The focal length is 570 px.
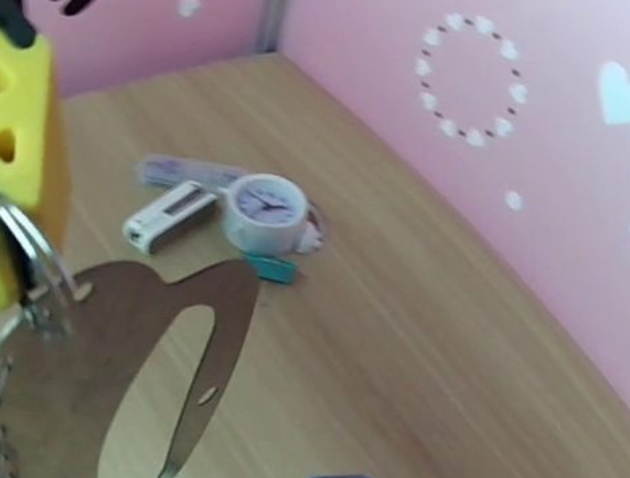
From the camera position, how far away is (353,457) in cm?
46.7

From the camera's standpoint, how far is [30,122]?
0.243 ft

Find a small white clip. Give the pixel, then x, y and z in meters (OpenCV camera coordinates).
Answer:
[169, 218], at (-0.148, -0.023, 0.570)

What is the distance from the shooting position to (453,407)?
0.528 meters

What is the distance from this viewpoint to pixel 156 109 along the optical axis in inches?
29.12

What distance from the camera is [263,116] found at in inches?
30.84

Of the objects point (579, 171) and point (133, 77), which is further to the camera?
point (133, 77)

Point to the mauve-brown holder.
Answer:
(116, 392)

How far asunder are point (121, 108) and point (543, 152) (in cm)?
54.5

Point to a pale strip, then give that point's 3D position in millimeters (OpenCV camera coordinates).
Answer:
[190, 171], at (-144, -80, 646)

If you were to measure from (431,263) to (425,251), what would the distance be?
0.061 feet

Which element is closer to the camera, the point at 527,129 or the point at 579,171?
the point at 579,171

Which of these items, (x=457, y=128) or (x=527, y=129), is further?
(x=457, y=128)

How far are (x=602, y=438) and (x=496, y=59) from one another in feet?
1.495

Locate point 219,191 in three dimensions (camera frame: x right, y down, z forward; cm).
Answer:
(-10.6, -5.4, 63.0)

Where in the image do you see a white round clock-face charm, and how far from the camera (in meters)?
(266, 212), 0.605 meters

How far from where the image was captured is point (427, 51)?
2.332 ft

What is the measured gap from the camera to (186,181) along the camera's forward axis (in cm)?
61.0

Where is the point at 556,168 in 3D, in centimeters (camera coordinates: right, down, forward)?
(28.2, -8.8, 61.0)

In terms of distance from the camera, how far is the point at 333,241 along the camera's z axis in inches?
25.30

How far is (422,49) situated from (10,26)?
0.700m
